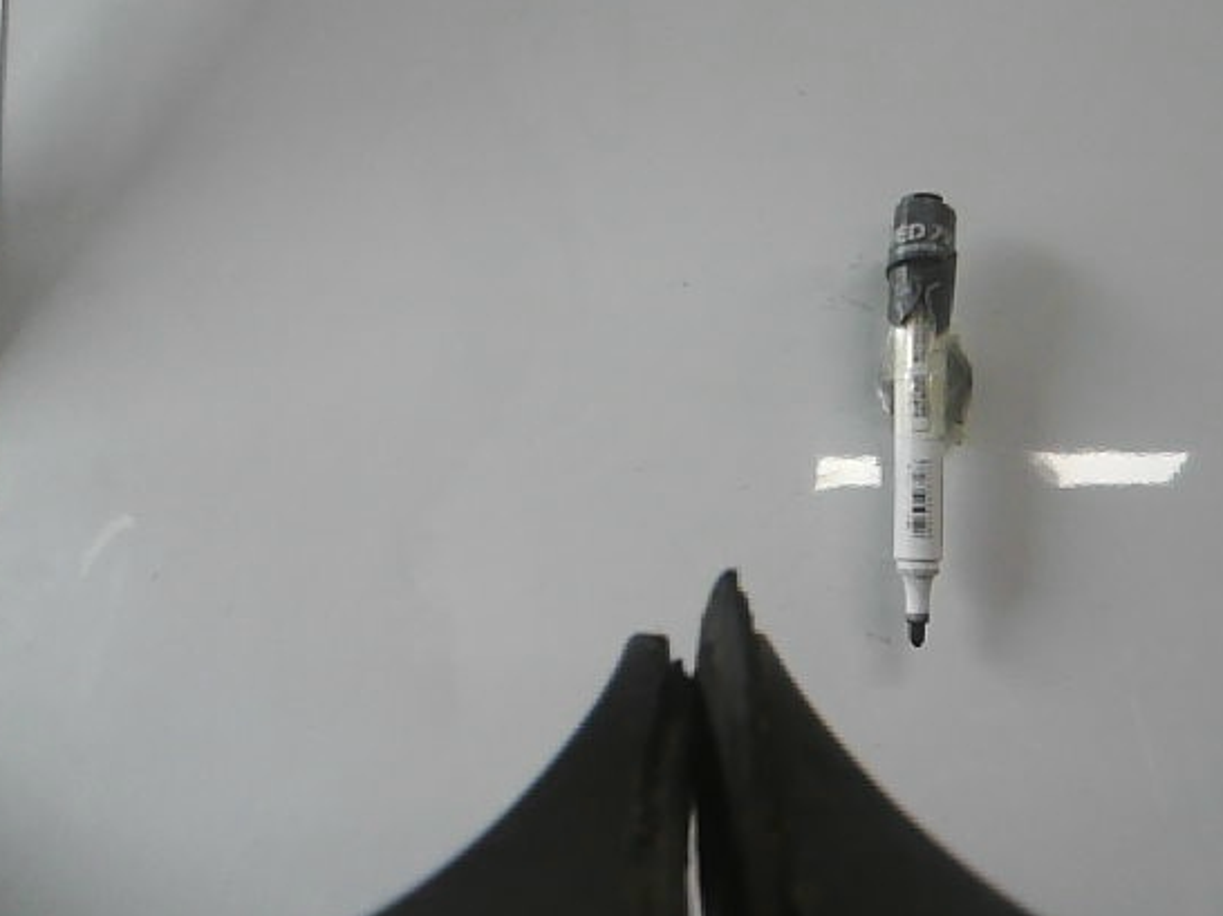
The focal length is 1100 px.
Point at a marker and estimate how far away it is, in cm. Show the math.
Location: (928, 370)
Endpoints: (927, 193), (927, 628)
Span in pixels = 628 − 193 = 435 px
True span ≈ 13.1 cm
Depth = focal length × true span / span in pixels = 1100 × 13.1 / 435 = 33.1 cm
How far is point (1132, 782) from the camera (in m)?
0.344
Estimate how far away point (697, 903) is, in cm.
9.7
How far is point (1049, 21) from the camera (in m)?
0.369
